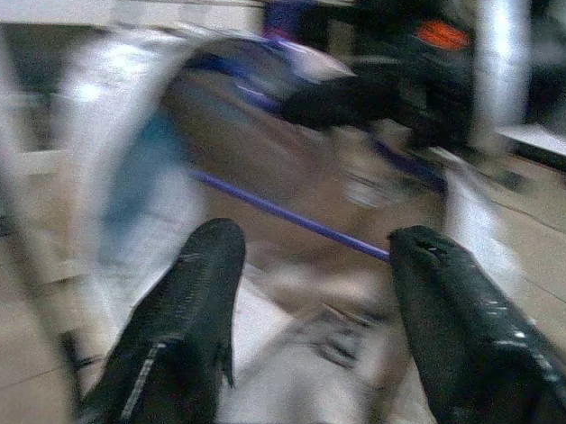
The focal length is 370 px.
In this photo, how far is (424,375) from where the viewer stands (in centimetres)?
7.4

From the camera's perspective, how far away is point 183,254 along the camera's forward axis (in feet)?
0.27

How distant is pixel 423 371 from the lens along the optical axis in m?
0.07

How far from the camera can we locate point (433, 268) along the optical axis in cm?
7.5

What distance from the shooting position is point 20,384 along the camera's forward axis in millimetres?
901
